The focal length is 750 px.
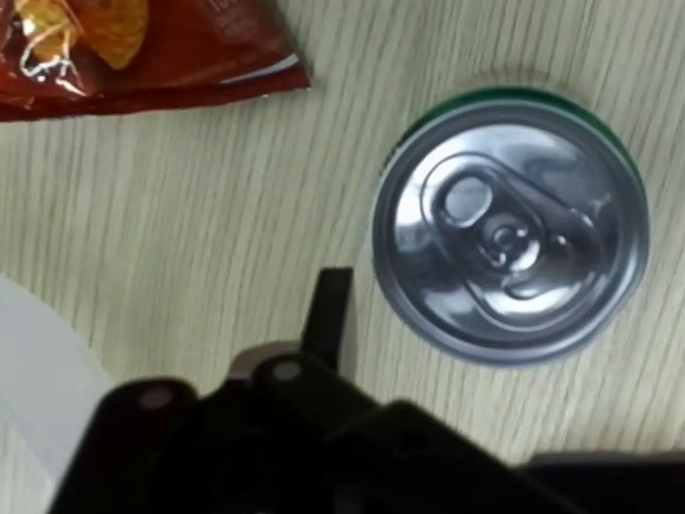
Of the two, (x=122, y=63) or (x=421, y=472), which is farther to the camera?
(x=122, y=63)

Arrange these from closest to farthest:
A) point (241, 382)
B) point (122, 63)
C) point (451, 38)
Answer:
point (241, 382) < point (122, 63) < point (451, 38)

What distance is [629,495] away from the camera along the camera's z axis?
90mm

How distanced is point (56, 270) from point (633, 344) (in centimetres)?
21.0

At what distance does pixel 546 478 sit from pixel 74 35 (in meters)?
0.17

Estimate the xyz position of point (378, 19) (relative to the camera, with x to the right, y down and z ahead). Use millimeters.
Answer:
(12, -77, 240)

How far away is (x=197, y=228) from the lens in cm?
27.2

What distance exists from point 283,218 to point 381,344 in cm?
5.7

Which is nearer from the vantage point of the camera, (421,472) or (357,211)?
(421,472)

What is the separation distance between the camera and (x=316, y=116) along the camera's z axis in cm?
25.3

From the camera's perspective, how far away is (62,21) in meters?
0.20

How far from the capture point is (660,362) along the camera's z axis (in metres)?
0.25

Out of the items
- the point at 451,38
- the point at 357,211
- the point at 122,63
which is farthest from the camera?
the point at 357,211

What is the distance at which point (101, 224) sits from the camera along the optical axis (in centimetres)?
27.8

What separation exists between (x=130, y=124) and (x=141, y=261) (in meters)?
0.05

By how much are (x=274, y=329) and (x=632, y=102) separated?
14.8 centimetres

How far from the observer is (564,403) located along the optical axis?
265 mm

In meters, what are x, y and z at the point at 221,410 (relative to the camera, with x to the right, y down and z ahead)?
(-0.018, 0.023, 0.118)

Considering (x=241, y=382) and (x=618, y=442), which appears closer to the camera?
(x=241, y=382)

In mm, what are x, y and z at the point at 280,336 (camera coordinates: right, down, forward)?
(-22, 29, 278)

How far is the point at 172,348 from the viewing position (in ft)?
0.94

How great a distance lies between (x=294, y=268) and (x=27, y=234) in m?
0.10

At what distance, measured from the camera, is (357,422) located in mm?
98
